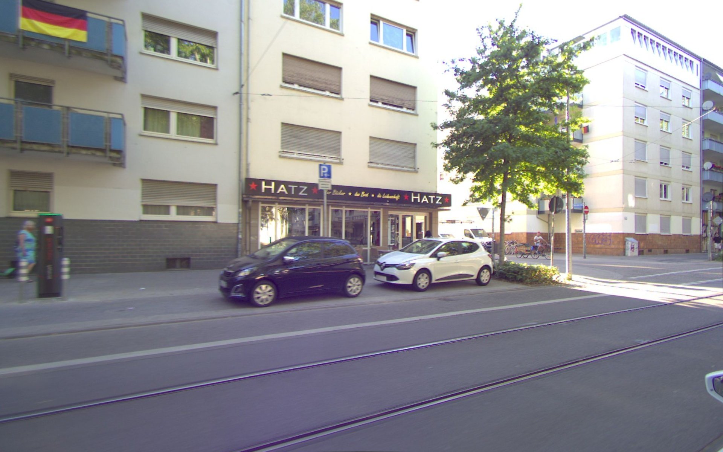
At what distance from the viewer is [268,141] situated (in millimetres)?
14786

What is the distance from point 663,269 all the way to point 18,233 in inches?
919

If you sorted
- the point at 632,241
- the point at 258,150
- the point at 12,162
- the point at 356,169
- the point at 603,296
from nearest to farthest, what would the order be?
the point at 603,296 < the point at 12,162 < the point at 258,150 < the point at 356,169 < the point at 632,241

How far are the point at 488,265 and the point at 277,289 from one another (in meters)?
7.03

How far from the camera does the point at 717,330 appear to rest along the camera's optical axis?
233 inches

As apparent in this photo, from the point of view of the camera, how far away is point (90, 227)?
11.9 m

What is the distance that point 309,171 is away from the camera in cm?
1561

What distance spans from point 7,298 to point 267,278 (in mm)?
5443

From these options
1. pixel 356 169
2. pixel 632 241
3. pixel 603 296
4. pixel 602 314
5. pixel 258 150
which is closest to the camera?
pixel 602 314

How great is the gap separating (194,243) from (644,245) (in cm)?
3299

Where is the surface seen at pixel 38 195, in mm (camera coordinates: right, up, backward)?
(-10066, 995, -11468)

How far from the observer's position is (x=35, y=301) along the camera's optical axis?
7.59 m

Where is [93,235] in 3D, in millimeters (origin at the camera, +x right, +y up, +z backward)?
(-8734, -198, -11968)

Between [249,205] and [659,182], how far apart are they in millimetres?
34203

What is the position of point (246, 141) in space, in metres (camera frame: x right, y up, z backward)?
(-4.54, 3.21, -14.23)

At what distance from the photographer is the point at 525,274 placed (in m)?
12.9

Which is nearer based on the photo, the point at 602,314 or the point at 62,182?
the point at 602,314

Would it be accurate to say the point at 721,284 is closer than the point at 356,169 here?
Yes

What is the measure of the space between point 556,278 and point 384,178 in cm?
831

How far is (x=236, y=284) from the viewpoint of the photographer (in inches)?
313

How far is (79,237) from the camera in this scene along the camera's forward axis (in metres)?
11.8

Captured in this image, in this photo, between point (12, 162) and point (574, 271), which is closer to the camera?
point (12, 162)

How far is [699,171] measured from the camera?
34.4 m
